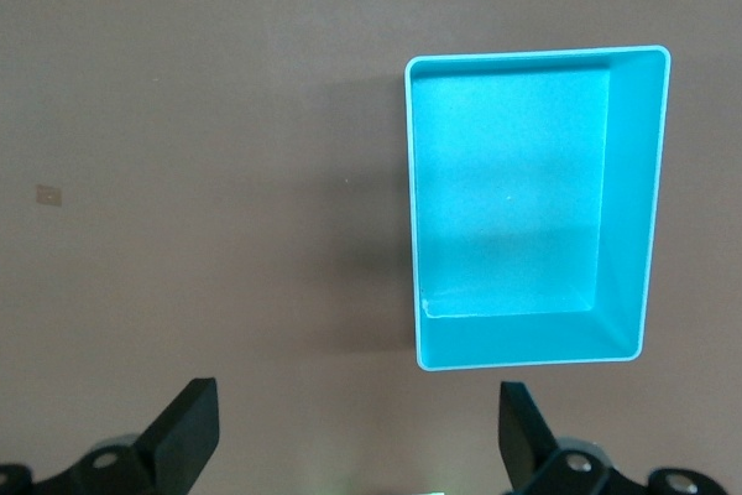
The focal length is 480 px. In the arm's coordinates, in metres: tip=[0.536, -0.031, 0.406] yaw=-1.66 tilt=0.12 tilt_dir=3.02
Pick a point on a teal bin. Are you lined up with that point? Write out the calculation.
Teal bin: pixel (536, 146)
Spot straight below the gripper: (383, 189)
Offset right in the image: about 0.175 m
Offset up in the image: about 0.048 m
Image right, in the arm's axes = (cos(yaw), sin(yaw)) = (cos(-1.66), sin(-1.66)) = (-0.089, -0.996)
Image up, in the arm's axes = (-sin(yaw), cos(yaw)) = (0.996, -0.089)
Move = offset right * image right + offset up * image up = 0.175 * (-0.089, -0.996) + 0.048 * (0.996, -0.089) = (0.032, -0.179) m
Goal = tip + move = (0.536, -0.031) + (0.032, -0.179) = (0.568, -0.210) m
Distance to move = sqrt(0.032^2 + (-0.179)^2) = 0.182 m
Lined up (within 0.02 m)? 0.182 >= 0.02, so no
